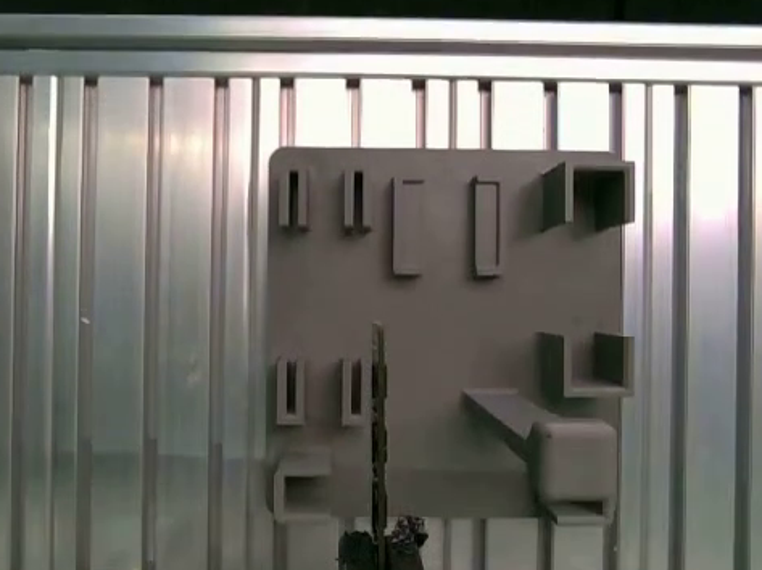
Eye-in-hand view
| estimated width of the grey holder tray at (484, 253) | 19.7 centimeters |
